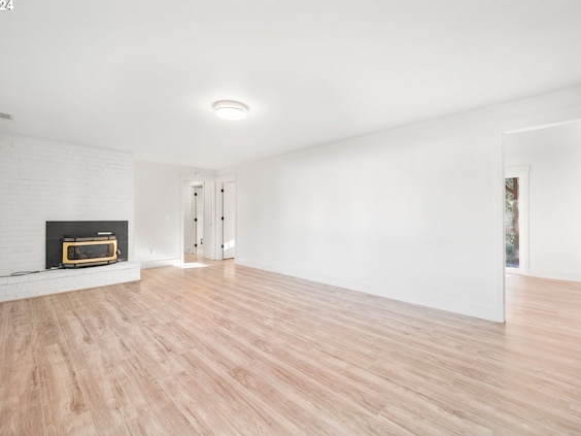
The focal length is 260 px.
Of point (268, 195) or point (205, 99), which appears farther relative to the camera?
point (268, 195)

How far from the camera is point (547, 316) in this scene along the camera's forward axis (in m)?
3.10

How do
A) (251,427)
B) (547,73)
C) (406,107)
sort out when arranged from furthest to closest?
(406,107) > (547,73) > (251,427)

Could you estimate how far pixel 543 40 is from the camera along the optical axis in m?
1.86

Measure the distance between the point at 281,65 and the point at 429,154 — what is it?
94.4 inches

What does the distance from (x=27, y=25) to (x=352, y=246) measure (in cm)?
424

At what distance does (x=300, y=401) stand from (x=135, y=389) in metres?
1.16

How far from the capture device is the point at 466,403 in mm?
1688

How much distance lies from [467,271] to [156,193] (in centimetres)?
644

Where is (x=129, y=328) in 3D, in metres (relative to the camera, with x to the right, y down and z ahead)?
(-1.75, 1.20, 2.91)

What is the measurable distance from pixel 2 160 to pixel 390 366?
19.8 feet

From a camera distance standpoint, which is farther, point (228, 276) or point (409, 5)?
point (228, 276)

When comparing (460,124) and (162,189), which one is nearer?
(460,124)

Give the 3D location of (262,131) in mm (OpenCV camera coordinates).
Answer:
(-430, -1337, 4046)

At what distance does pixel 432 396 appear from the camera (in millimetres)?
1763

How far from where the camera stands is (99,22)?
1743 millimetres

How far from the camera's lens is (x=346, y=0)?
1.55m

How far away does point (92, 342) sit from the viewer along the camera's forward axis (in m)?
2.58

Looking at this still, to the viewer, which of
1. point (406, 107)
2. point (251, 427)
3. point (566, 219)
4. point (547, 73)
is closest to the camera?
point (251, 427)

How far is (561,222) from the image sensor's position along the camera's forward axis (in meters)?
4.81

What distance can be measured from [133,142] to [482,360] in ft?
18.6

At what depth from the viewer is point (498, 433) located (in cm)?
145

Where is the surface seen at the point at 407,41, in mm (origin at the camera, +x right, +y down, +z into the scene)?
(861, -1293, 1893)
